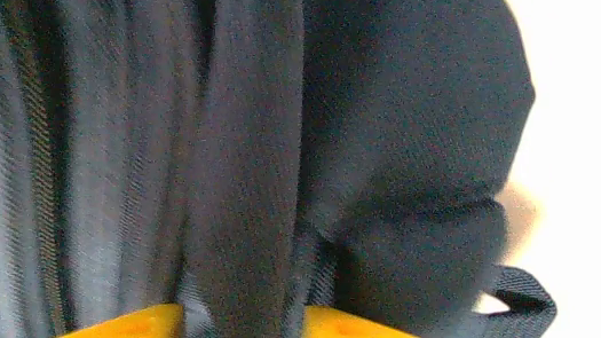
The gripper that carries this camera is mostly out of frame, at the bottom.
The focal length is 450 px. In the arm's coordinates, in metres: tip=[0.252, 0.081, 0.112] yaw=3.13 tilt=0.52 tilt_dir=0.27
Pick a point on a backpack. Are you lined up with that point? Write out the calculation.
Backpack: at (242, 105)
Where the gripper would land: (242, 325)
Error right in the image ≈ -0.008 m
Error up in the image ≈ 0.043 m
Image right, in the arm's axes = (cos(yaw), sin(yaw)) = (cos(3.13), sin(3.13)) = (-1.000, 0.012)
Image up, in the arm's axes = (-sin(yaw), cos(yaw)) = (-0.012, -1.000)
Move = error right · image right + error up · image up = -0.008 · (-1.000, 0.012) + 0.043 · (-0.012, -1.000) = (0.007, -0.043) m
Goal = tip + move = (0.252, 0.081) + (0.007, -0.043) = (0.259, 0.038) m
Length of the move = √(0.007² + (-0.043)²) = 0.044 m
Lined up (within 0.02 m)? 0.044 ≥ 0.02, so no
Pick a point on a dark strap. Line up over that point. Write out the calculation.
Dark strap: at (511, 332)
Where the gripper would land: (242, 325)
Error right in the image ≈ 0.064 m
Error up in the image ≈ -0.051 m
Image right, in the arm's axes = (cos(yaw), sin(yaw)) = (cos(3.13), sin(3.13)) = (-1.000, 0.012)
Image up, in the arm's axes = (-sin(yaw), cos(yaw)) = (-0.012, -1.000)
Move = error right · image right + error up · image up = 0.064 · (-1.000, 0.012) + (-0.051) · (-0.012, -1.000) = (-0.063, 0.052) m
Goal = tip + move = (0.252, 0.081) + (-0.063, 0.052) = (0.189, 0.133) m
Length of the move = √((-0.063)² + 0.052²) = 0.082 m
Lined up before the move (within 0.02 m)? 0.082 ≥ 0.02, so no
